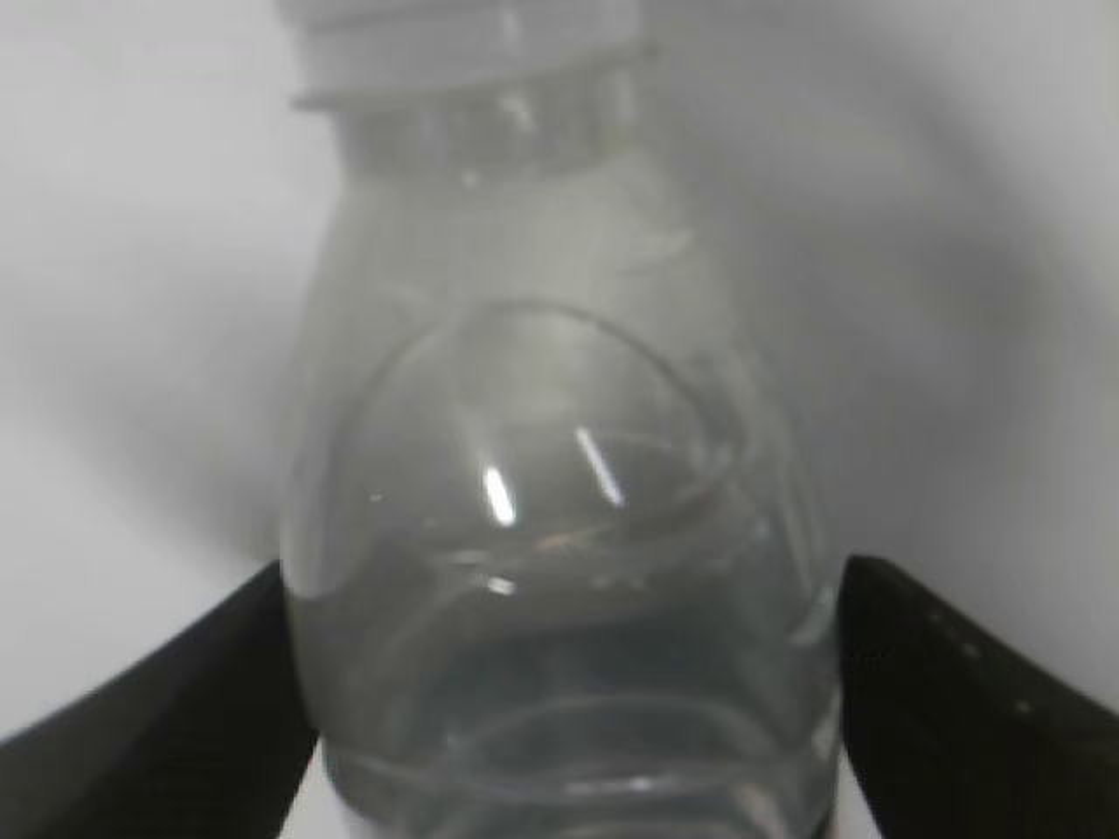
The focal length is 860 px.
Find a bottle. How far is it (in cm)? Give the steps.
Pixel: (556, 568)
Edge pixels: (292, 419), (785, 419)
Span in the image = 785 - 292 = 493 px
Physical span ≈ 6.9 cm
Depth = focal length × physical span / span in the image = 860 × 6.9 / 493 = 12.0 cm
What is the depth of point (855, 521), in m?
0.128
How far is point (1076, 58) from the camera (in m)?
0.101
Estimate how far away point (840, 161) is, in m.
0.106
